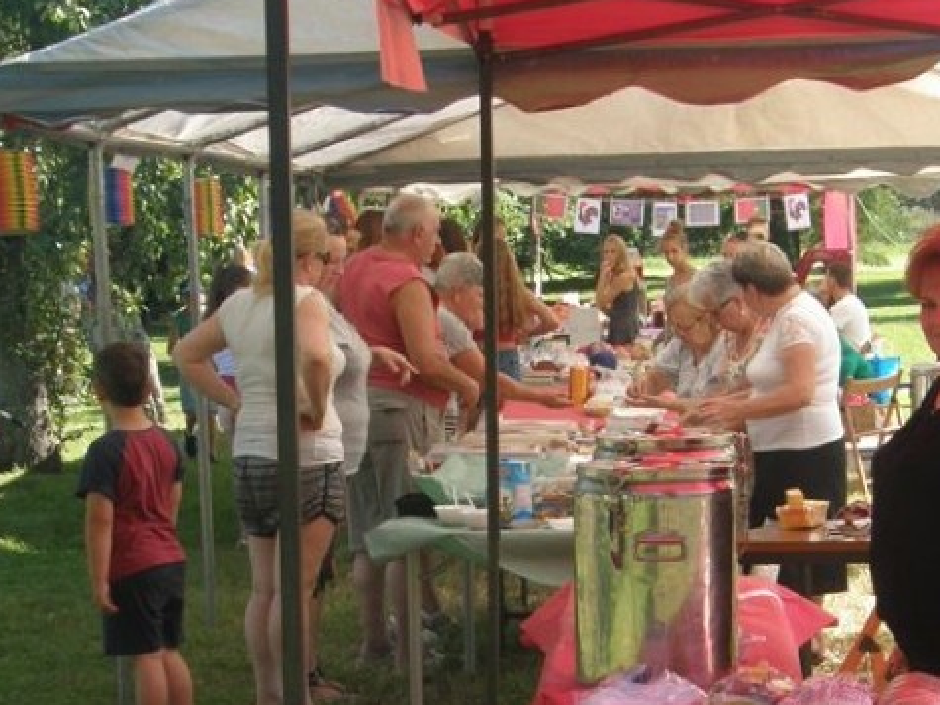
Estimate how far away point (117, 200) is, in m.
8.500
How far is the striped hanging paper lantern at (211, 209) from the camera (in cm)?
1047.7
